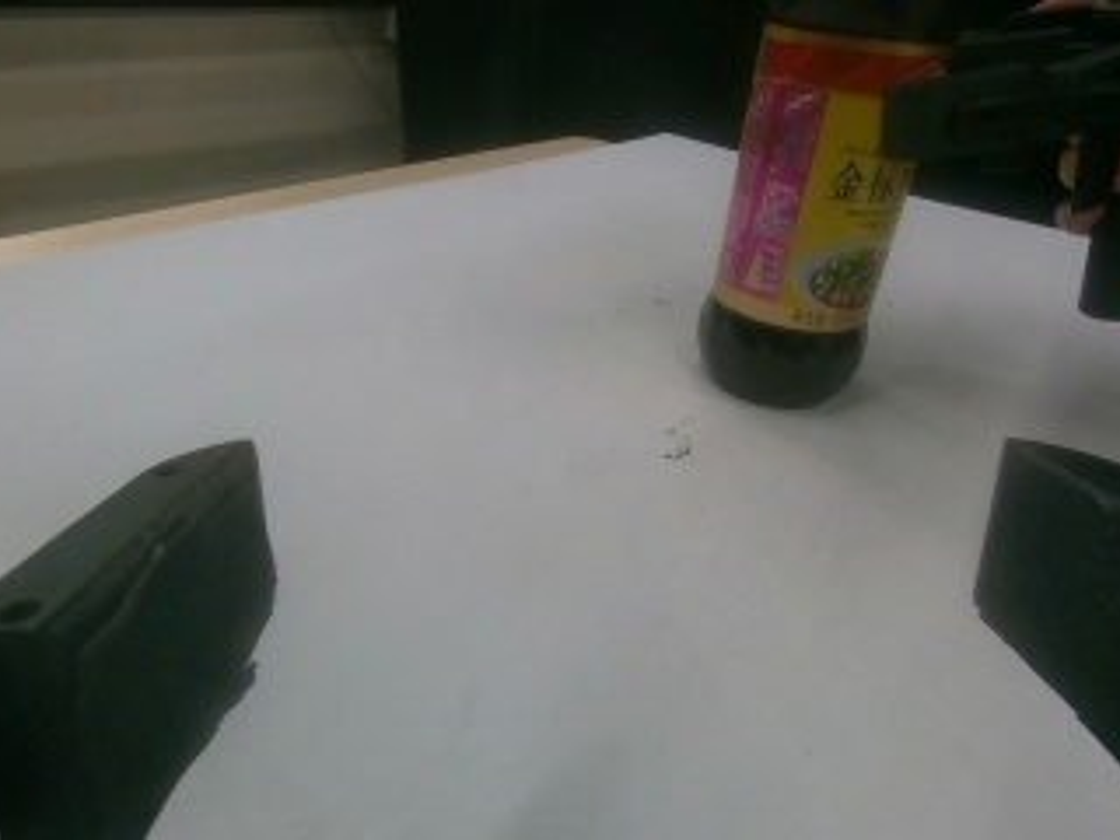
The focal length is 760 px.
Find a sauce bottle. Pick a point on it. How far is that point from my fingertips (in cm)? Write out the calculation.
Where the fingertips would meet: pixel (610, 470), depth: about 11.4 cm
Sauce bottle: pixel (810, 194), depth: about 25.8 cm
Forward = object depth - fingertip depth = 25.8 - 11.4 = 14.4 cm
Right of the fingertips: about 8.0 cm
Down from the fingertips: about -8.4 cm
Total distance = sqrt(forward^2 + right^2 + down^2) = sqrt(14.4^2 + 8.0^2 + (-8.4)^2) = 18.5 cm
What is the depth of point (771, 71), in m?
0.254
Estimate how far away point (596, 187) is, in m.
0.524
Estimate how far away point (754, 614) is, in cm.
20.7
